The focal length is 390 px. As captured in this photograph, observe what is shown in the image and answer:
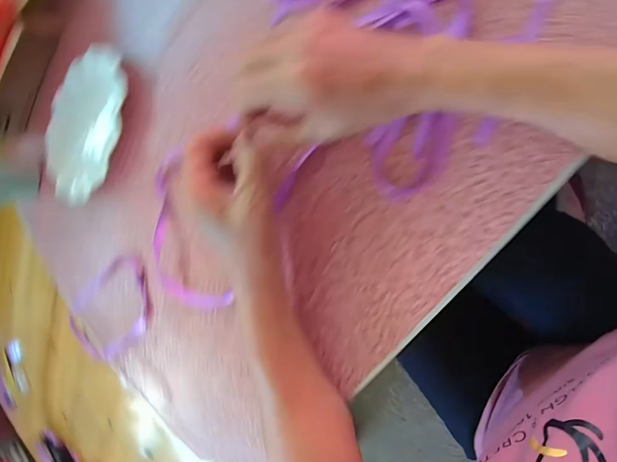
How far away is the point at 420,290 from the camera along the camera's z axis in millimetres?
295

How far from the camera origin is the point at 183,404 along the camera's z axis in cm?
42.2

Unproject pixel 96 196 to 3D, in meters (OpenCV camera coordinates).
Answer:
(-0.273, -0.051, 0.443)

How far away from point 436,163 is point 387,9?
0.135 m

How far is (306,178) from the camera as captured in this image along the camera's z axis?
0.328m

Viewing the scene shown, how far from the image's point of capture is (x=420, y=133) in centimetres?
28.4

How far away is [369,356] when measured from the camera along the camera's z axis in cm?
31.9

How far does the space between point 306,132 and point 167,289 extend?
0.253m

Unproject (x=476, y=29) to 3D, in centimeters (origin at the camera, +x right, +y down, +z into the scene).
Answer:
(11.6, -16.0, 25.2)

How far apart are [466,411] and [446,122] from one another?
373mm

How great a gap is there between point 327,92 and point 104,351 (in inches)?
18.31

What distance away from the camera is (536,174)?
253 millimetres

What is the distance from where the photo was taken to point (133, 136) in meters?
0.409

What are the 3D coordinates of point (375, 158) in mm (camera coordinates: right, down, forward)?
(51, -57, 301)

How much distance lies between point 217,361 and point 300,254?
0.158 metres

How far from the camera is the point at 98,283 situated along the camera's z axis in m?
0.462

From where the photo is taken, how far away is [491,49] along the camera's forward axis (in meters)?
0.203
